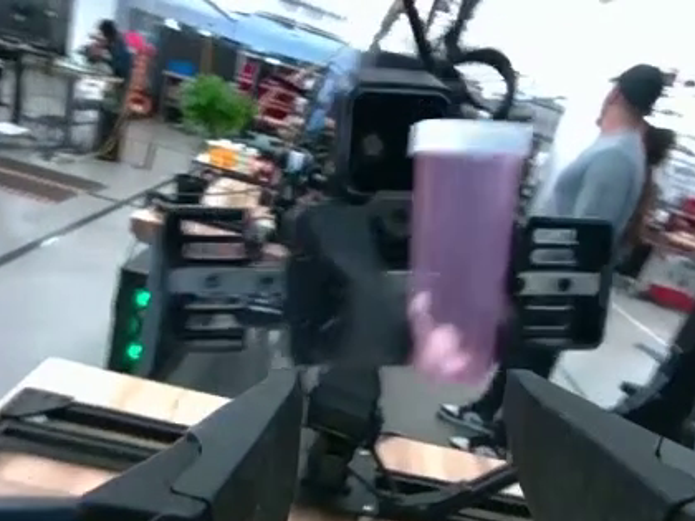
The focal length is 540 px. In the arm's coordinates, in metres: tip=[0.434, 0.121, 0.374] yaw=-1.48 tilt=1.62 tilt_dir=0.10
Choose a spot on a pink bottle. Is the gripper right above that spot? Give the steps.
Pink bottle: at (469, 151)
Where the gripper would land: below the picture
Offset right in the picture ≈ 0.013 m
Offset up in the picture ≈ 0.087 m
Picture right, in the arm's axes = (cos(yaw), sin(yaw)) = (cos(-1.48), sin(-1.48)) = (0.091, -0.996)
Picture up, in the arm's axes = (-sin(yaw), cos(yaw)) = (0.996, 0.091)
Move = offset right * picture right + offset up * picture up = 0.013 * (0.091, -0.996) + 0.087 * (0.996, 0.091) = (0.088, -0.005) m
Goal = tip + move = (0.434, 0.121) + (0.088, -0.005) = (0.522, 0.116) m
Distance to move = sqrt(0.088^2 + (-0.005)^2) = 0.088 m
Lined up (within 0.02 m)? 0.088 >= 0.02, so no
